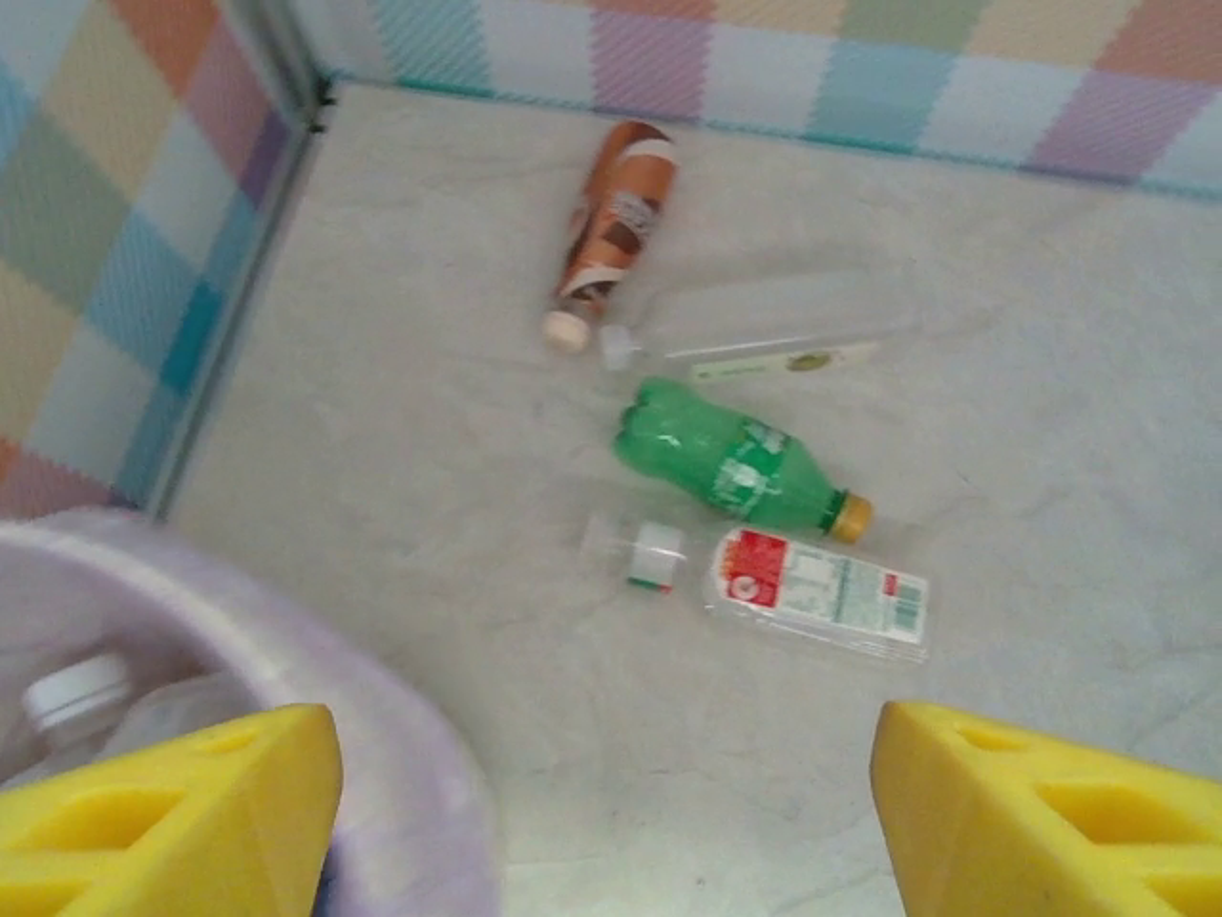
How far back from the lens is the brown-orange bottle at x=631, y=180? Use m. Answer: 0.510 meters.
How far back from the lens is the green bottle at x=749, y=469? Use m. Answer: 0.439 meters.
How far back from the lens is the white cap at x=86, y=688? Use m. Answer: 0.293 meters.
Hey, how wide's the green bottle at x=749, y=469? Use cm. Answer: About 5.7 centimeters.
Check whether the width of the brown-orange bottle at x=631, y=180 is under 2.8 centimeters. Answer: No.
